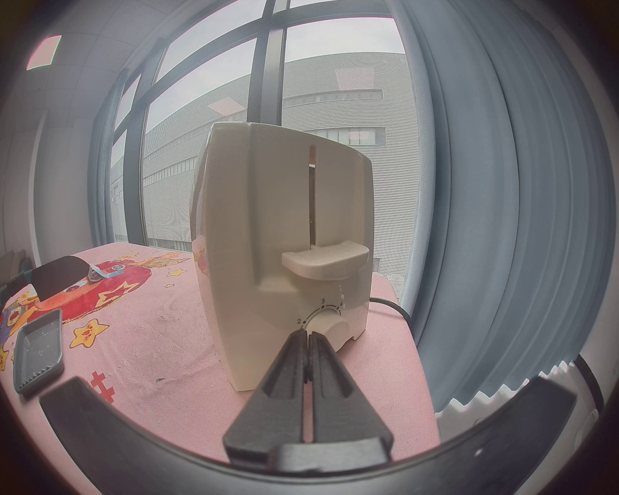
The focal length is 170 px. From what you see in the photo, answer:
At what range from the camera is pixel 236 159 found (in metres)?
0.065

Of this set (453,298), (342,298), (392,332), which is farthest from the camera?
(453,298)

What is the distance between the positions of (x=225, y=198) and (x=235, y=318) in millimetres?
57

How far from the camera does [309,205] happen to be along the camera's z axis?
90mm

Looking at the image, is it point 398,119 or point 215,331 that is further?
point 398,119

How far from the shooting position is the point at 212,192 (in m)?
0.063

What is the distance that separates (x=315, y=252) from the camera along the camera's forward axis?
0.289 ft

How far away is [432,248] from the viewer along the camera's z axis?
1.279 ft

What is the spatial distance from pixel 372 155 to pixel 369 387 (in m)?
0.657

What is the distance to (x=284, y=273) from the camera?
87 mm

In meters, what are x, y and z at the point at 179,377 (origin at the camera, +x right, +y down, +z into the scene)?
(-0.101, 0.102, 0.089)

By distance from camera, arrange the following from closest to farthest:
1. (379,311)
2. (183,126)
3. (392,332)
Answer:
(392,332) < (379,311) < (183,126)

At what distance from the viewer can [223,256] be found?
0.069 meters

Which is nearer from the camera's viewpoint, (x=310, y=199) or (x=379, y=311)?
(x=310, y=199)

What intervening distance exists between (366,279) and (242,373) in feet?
0.364

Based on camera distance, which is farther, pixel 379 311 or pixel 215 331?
pixel 379 311

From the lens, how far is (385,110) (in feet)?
1.596

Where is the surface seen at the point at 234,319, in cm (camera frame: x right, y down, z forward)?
(-3.7, 3.6, 7.5)

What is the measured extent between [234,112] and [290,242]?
0.974m

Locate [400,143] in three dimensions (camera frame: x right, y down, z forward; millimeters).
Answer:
(336, -378, 502)

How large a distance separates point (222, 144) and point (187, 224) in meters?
1.127

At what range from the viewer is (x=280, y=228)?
0.270 feet

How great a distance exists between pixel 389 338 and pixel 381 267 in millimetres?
528
